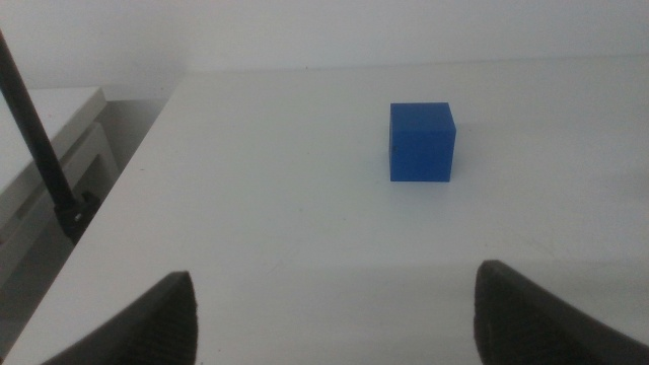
Operator: Move the jaws to point at the dark rod: how far each way?
A) left by 0.258 m, up by 0.005 m
B) right by 0.258 m, up by 0.005 m
Robot: A
Operator: Whether the blue cube is to the gripper's right.
A) Yes
B) No
Robot: A
Operator: In the approach direction, what's the distance between the fingertips and the dark rod?
A) 0.166 m
B) 0.792 m
C) 0.470 m
D) 0.279 m
Robot: D
